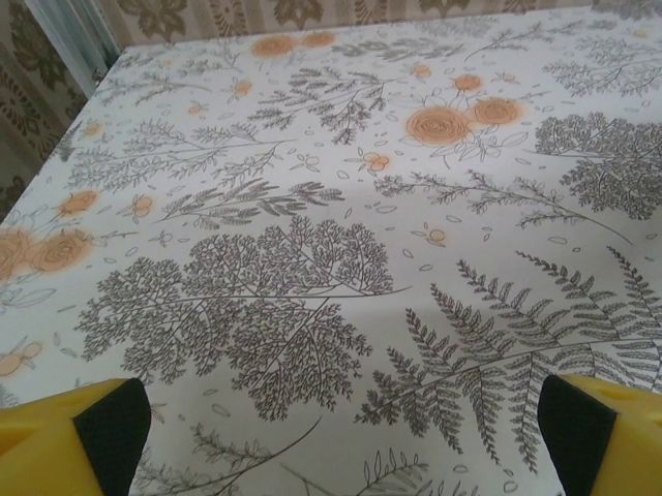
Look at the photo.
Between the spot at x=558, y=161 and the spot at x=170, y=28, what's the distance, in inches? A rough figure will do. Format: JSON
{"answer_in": 15}

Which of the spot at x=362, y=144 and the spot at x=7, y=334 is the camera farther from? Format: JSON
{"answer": "spot at x=362, y=144"}

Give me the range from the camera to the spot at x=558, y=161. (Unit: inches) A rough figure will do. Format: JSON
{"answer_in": 9}

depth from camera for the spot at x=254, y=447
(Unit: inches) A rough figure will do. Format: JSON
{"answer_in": 6}

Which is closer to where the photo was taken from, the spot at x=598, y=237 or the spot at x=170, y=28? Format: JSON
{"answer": "spot at x=598, y=237"}

